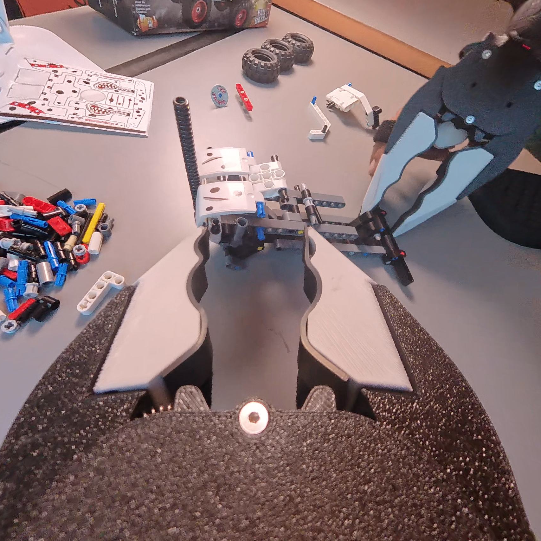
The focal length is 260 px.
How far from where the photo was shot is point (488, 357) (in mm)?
229

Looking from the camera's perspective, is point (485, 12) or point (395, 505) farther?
point (485, 12)

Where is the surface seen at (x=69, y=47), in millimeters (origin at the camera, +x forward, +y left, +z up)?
(292, 250, 280)

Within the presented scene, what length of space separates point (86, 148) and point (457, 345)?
37.9 centimetres

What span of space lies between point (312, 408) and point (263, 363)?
0.127 meters

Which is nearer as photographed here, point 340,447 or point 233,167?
point 340,447

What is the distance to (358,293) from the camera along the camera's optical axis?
0.301ft

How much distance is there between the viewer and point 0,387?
0.140 metres

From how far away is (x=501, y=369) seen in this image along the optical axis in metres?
0.226

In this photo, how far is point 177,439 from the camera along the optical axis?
5.0cm

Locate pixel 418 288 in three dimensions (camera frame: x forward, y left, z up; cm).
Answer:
(24.6, -13.8, -1.5)

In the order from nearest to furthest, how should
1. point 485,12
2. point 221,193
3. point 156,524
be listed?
point 156,524, point 221,193, point 485,12

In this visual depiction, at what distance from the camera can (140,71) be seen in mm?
308

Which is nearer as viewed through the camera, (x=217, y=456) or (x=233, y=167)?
(x=217, y=456)

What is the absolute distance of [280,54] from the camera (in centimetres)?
36.6

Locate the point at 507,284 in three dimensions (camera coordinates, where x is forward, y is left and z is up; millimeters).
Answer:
(277, -246, -12)

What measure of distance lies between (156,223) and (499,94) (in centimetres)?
28.8

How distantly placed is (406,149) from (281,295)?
171 mm

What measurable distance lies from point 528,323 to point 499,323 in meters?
0.035

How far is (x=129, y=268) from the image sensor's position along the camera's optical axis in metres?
0.189

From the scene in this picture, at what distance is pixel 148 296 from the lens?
0.286ft

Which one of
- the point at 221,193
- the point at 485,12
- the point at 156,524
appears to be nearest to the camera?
the point at 156,524

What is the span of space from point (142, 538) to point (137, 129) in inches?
12.27
